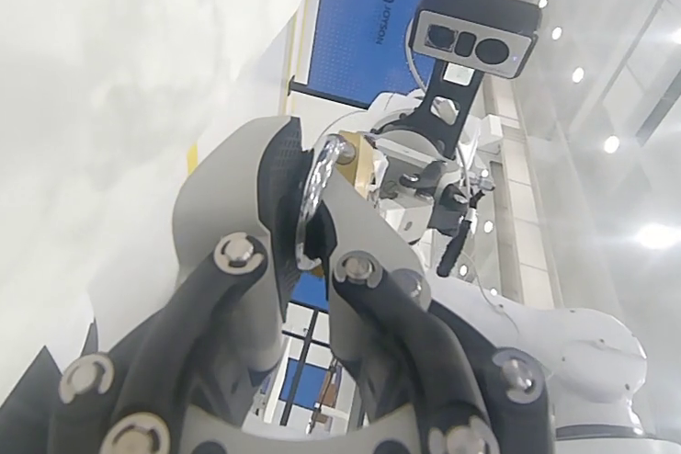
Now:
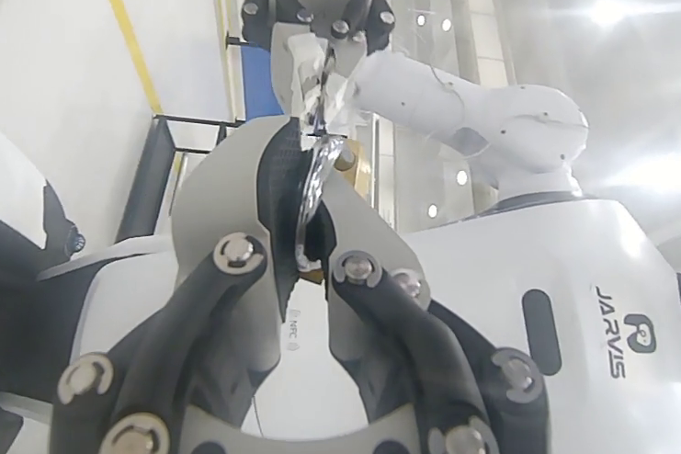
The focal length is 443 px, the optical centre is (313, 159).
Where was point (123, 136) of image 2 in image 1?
[162, 284]
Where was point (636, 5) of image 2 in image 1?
out of view
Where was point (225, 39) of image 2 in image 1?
hidden
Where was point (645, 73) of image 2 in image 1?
out of view
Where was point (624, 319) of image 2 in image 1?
out of view
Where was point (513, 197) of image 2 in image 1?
[570, 424]
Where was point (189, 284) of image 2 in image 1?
on the gripper
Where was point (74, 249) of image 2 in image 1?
hidden
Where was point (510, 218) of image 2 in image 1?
[569, 447]
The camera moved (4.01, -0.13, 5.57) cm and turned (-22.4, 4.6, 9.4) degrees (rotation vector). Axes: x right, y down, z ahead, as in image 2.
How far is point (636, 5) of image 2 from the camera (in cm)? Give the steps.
Match in image 1: out of view, so can't triangulate
Depth by eye ≈ 423.9 cm
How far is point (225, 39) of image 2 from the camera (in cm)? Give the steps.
Match in image 1: hidden, so can't triangulate
Depth by eye ≈ 405.7 cm
